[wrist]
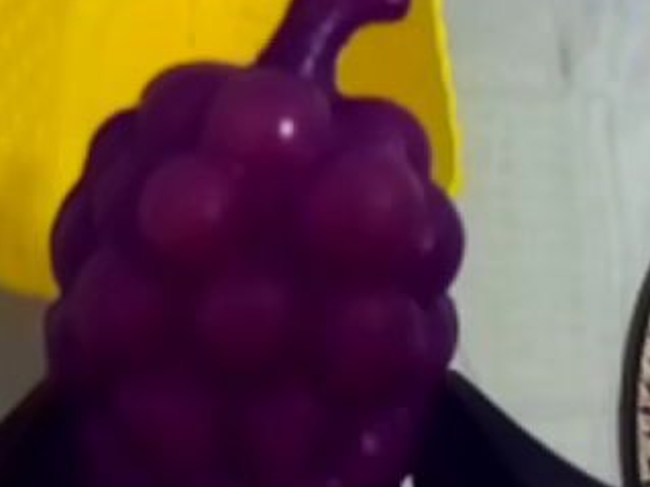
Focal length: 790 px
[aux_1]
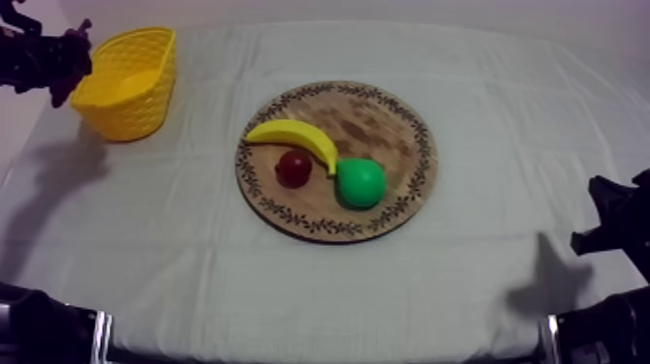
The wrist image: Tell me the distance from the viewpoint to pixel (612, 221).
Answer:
approximately 420 millimetres
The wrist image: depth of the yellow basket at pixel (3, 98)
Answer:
approximately 323 millimetres
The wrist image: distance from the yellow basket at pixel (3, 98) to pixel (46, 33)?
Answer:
approximately 63 millimetres
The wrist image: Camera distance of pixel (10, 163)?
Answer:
approximately 327 millimetres
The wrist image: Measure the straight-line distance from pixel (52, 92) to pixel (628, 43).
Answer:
approximately 342 millimetres
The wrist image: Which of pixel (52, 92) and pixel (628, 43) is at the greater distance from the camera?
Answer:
pixel (628, 43)
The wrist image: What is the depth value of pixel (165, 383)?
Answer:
approximately 107 millimetres
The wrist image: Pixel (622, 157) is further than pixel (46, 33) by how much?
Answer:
approximately 62 millimetres
